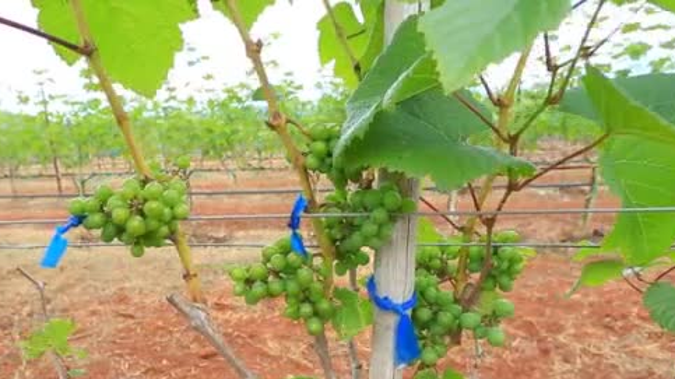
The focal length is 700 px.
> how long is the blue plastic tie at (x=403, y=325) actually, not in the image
I make the blue plastic tie at (x=403, y=325) about 0.093 metres.
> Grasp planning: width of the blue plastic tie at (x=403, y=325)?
Around 0.030 metres, I'd say.
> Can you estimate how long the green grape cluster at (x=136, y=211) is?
I'd say 0.103 metres.
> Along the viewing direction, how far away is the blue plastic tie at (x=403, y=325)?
Depth: 0.699 metres.
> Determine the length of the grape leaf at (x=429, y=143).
My estimate is 0.157 metres.
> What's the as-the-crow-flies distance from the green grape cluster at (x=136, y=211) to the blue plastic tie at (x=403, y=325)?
Best guess: 0.285 metres.
